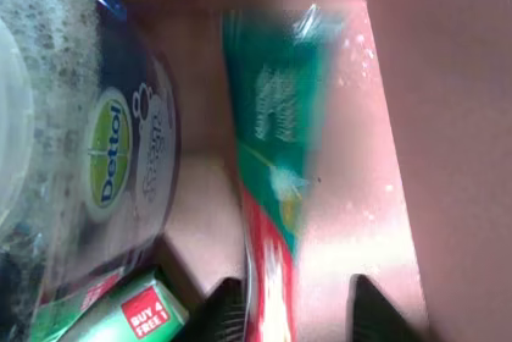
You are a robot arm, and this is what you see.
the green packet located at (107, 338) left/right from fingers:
Left 2.1 inches
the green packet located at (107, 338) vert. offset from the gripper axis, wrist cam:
Down 1.3 inches
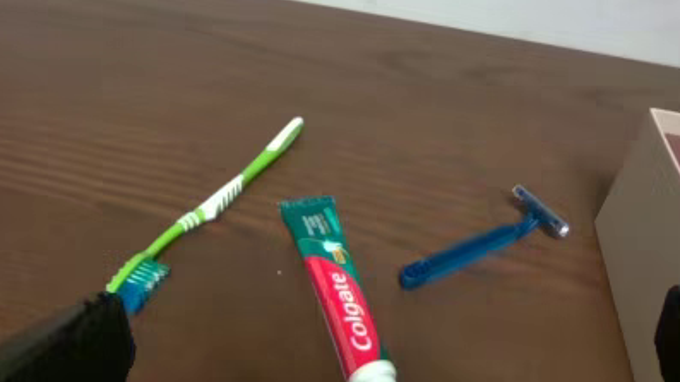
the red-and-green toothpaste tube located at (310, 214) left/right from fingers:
Left 1.6 inches
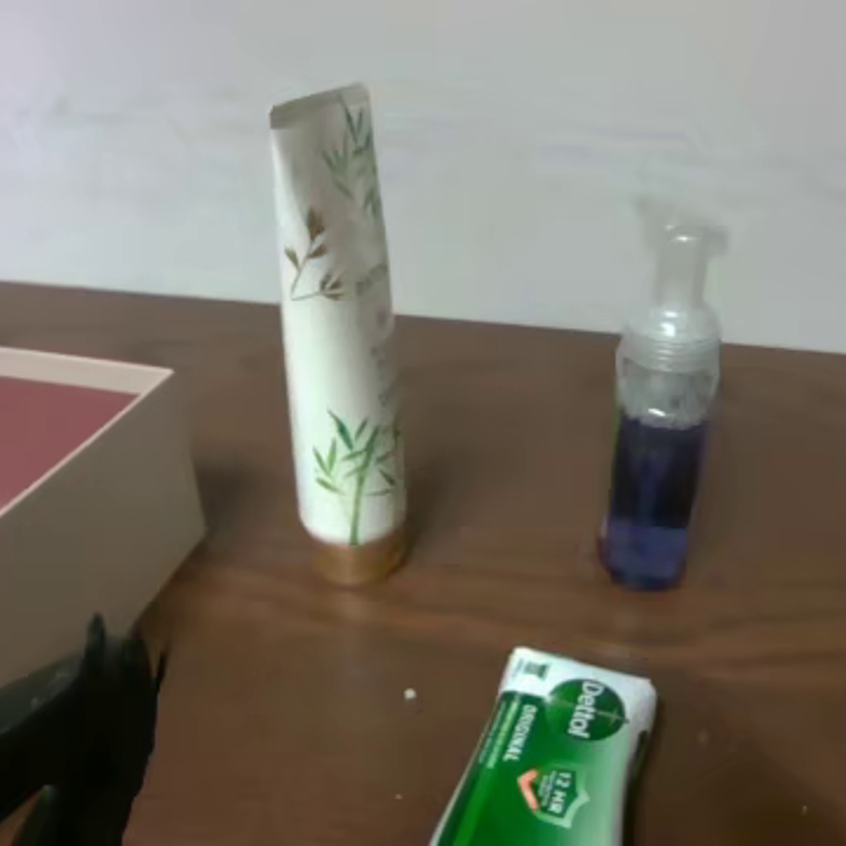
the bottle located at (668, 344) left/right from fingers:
Right 2.2 inches
